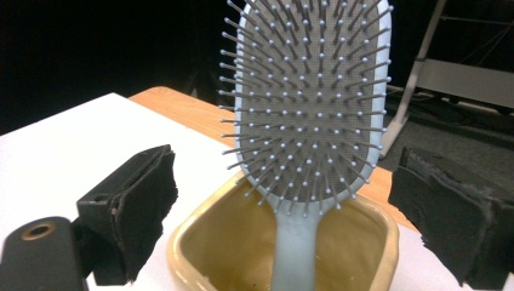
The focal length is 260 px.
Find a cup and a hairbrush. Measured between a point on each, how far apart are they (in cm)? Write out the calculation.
Cup: pixel (200, 237), depth ~ 12.7 cm
Hairbrush: pixel (309, 103), depth ~ 9.3 cm
Offset across the image ~ 7.5 cm
Depth offset = 12.7 - 9.3 = 3.4 cm
Distance = sqrt(offset across the image**2 + depth offset**2) = sqrt(7.5**2 + 3.4**2) = 8.2 cm
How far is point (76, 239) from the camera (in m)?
0.062
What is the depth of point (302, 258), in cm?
10.1
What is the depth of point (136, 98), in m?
0.502
